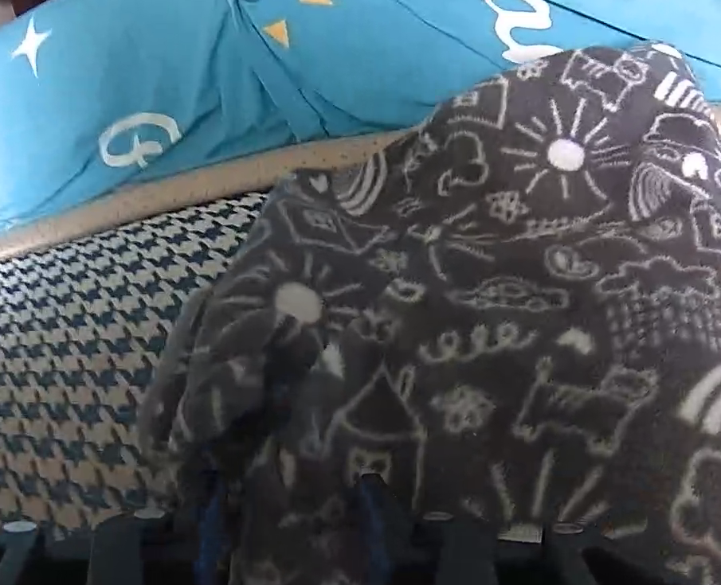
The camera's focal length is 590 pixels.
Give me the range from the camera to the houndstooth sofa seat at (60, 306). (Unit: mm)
352
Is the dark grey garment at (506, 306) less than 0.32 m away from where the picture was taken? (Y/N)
Y.
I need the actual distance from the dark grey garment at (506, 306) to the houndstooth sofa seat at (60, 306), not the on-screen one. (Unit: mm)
295
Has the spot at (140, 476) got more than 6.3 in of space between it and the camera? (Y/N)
Y.
